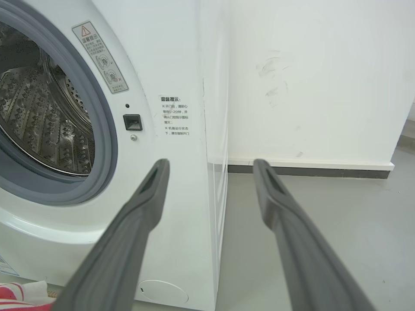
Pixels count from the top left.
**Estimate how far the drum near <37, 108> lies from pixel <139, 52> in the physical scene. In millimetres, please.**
around 596mm

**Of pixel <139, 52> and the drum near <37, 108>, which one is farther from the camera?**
the drum near <37, 108>

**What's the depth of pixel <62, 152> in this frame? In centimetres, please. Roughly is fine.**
around 63cm

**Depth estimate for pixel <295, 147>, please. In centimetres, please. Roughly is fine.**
around 87cm

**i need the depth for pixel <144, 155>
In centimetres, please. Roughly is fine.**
around 30cm

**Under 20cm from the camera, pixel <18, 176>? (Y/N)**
N

